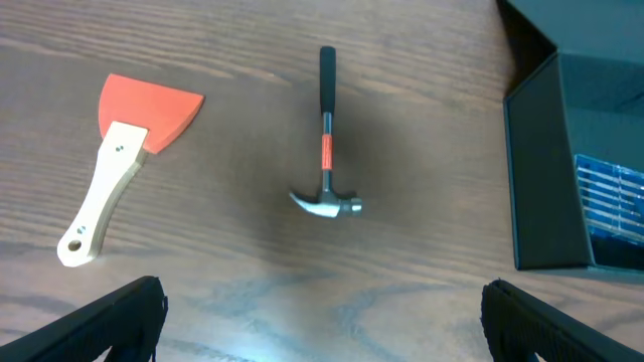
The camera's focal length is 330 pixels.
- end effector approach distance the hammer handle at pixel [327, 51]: 30.2 cm
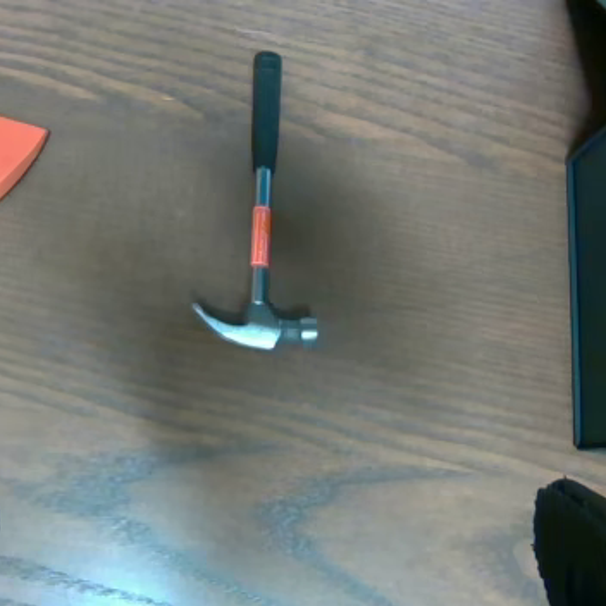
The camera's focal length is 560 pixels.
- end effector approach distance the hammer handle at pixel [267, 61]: 30.1 cm
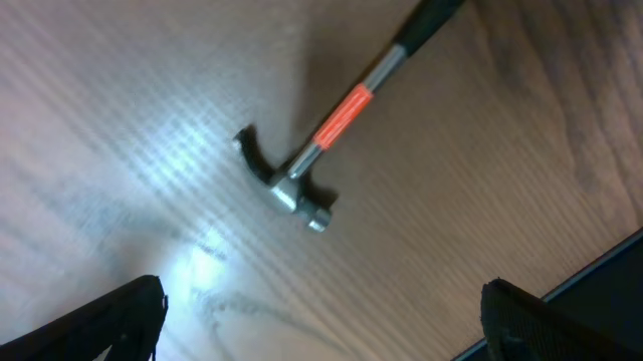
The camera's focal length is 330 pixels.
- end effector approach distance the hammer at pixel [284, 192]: 7.7 cm
